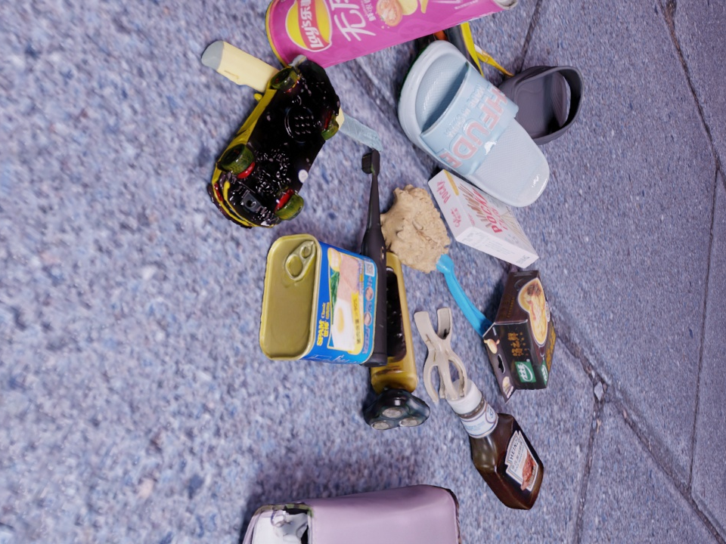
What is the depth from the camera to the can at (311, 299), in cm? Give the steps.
Edge pixels: (312, 235), (312, 360)
True span across the line of sight ~ 10.5 cm
Span in pixels = 360 - 235 = 125 px
Focal length ~ 690 px
Depth = focal length * true span / span in pixels = 690 * 10.5 / 125 = 58.0 cm
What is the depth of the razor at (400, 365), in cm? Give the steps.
Edge pixels: (387, 252), (421, 424)
True span across the line of sight ~ 16.6 cm
Span in pixels = sqrt((421 - 387)**2 + (424 - 252)**2) = 175 px
Depth = focal length * true span / span in pixels = 690 * 16.6 / 175 = 65.5 cm
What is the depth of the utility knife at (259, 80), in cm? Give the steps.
Edge pixels: (204, 50), (382, 143)
True span across the line of sight ~ 17.7 cm
Span in pixels = sqrt((382 - 204)**2 + (143 - 50)**2) = 201 px
Depth = focal length * true span / span in pixels = 690 * 17.7 / 201 = 60.8 cm
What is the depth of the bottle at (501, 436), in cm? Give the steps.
Edge pixels: (455, 380), (534, 503)
True span across the line of sight ~ 17.0 cm
Span in pixels = sqrt((534 - 455)**2 + (503 - 380)**2) = 146 px
Depth = focal length * true span / span in pixels = 690 * 17.0 / 146 = 80.3 cm
